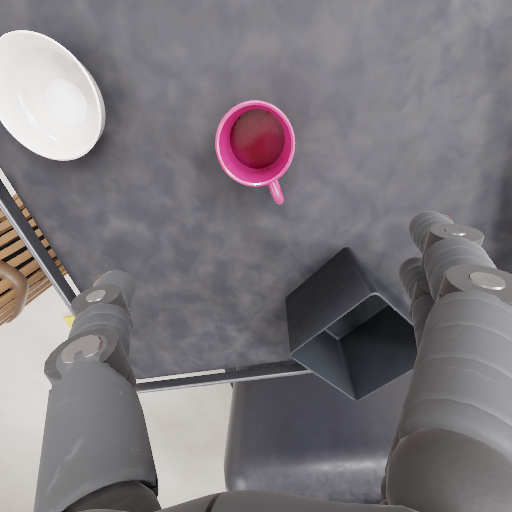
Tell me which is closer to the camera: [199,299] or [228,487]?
[199,299]

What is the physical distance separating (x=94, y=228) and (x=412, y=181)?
494 mm

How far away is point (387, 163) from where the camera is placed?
0.372 meters

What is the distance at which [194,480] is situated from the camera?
8.805ft

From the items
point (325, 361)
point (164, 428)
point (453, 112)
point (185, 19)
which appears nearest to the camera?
point (185, 19)

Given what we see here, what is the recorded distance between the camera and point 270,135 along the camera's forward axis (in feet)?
1.164

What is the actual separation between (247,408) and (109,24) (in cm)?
126.2

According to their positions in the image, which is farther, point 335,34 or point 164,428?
point 164,428

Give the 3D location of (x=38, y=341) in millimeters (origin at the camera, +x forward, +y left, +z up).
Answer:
(1835, 1497, -589)

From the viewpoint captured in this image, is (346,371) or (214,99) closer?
(214,99)

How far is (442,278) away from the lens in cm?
7.7

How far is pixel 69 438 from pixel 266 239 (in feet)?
1.255

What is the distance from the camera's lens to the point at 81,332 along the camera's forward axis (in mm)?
93

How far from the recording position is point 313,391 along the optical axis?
3.785ft

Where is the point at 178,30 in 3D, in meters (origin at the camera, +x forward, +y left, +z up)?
(0.311, 0.091, 0.263)

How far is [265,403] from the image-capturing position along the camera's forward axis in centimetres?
115.4

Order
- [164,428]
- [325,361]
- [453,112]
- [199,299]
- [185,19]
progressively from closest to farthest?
[185,19] → [453,112] → [325,361] → [199,299] → [164,428]

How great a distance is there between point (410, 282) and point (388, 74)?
0.325 m

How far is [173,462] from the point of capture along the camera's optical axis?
8.309 feet

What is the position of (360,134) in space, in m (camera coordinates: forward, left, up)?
(0.356, -0.139, 0.162)

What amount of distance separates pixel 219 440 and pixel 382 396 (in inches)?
72.25

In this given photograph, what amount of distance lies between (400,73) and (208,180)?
277 mm

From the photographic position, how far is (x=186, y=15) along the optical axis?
1.000 ft
